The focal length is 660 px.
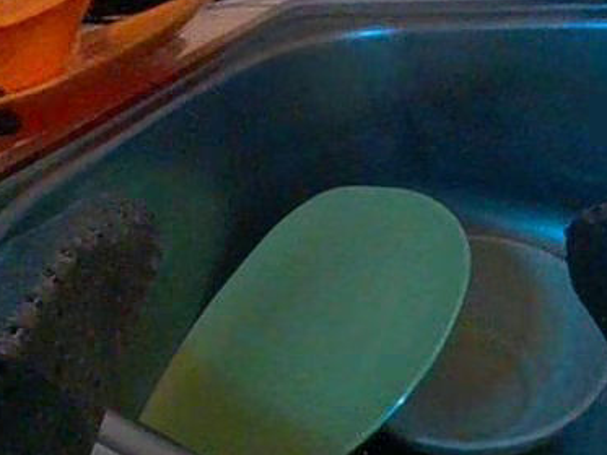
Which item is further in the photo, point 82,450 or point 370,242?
point 370,242

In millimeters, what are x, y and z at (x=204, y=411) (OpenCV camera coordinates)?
(-54, 100, 373)

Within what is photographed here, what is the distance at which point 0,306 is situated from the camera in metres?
0.070

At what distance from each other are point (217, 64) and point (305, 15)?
97 millimetres

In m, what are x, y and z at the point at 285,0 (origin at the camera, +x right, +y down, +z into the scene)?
(-0.016, -0.198, 0.556)

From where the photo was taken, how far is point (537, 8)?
1.359 feet

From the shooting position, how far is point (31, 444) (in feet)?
0.232

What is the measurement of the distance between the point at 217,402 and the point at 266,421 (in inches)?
1.94

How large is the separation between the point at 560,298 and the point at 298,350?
6.06 inches

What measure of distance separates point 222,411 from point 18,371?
0.308m

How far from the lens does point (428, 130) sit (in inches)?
19.08

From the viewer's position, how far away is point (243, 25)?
52.3 cm

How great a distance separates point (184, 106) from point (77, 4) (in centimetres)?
12.2

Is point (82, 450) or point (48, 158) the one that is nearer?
point (82, 450)

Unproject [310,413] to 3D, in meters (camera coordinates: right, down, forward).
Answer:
(0.003, 0.086, 0.316)

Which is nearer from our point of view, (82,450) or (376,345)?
(82,450)

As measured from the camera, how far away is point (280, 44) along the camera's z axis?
482 mm

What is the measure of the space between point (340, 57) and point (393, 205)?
140 millimetres

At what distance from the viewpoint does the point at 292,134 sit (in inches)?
19.31

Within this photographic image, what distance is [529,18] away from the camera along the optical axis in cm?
41.2

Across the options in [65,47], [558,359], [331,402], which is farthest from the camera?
[65,47]

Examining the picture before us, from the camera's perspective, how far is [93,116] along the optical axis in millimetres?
421

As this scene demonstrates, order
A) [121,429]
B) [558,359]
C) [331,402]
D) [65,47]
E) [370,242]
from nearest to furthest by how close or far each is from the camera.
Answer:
[121,429] → [331,402] → [558,359] → [370,242] → [65,47]
